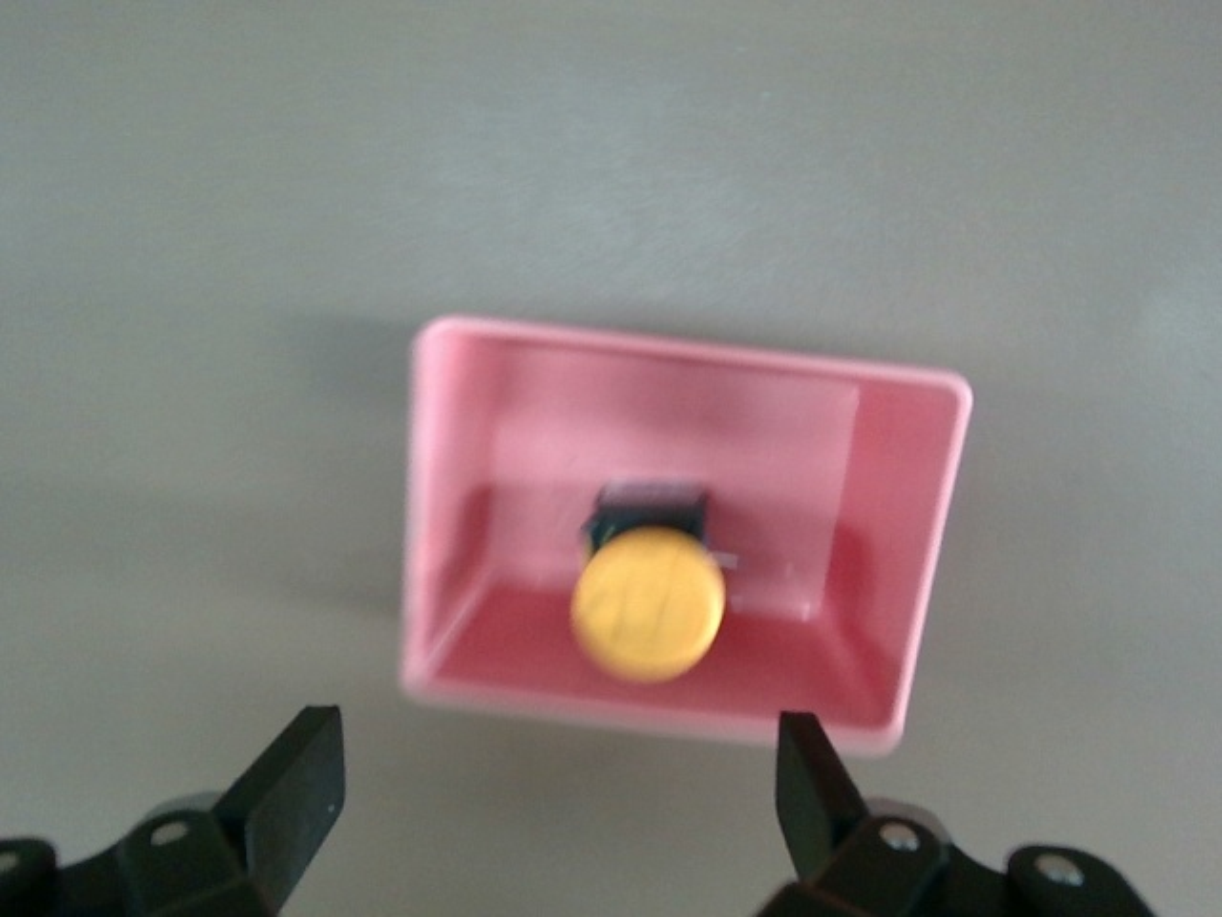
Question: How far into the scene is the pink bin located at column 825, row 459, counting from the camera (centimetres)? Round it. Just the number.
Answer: 26

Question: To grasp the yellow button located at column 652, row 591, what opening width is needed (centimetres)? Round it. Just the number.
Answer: 4

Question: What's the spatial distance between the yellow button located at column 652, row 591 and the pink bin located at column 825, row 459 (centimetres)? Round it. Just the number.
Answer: 10

